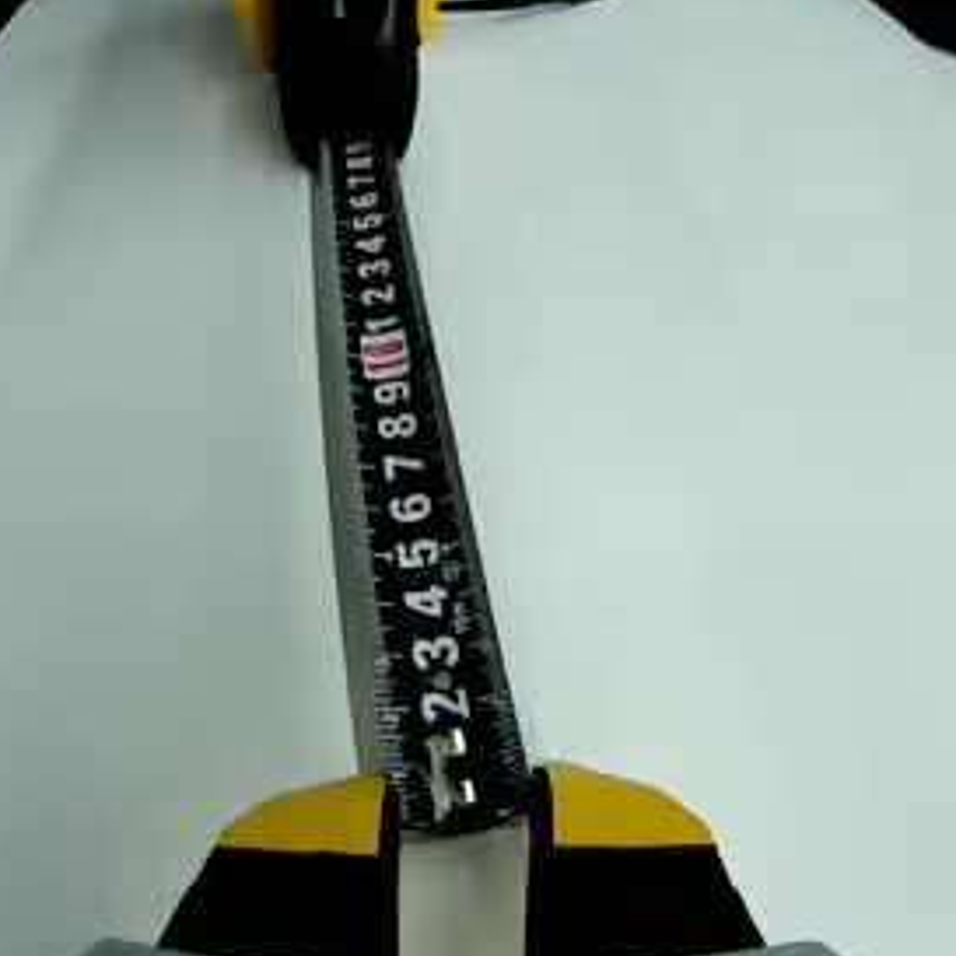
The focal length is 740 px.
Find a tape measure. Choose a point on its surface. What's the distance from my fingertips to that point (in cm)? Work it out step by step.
Where the fingertips would meet: at (491, 743), depth ≈ 12.5 cm
Tape measure: at (407, 562), depth ≈ 14.4 cm
Forward = object depth - fingertip depth = 14.4 - 12.5 = 1.9 cm
Right of the fingertips ≈ -1.6 cm
Down from the fingertips ≈ -3.1 cm
Total distance = √(forward² + right² + down²) = √(1.9² + (-1.6)² + (-3.1)²) = 4.0 cm
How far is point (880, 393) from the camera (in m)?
0.190
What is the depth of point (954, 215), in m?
0.249
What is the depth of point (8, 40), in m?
0.316
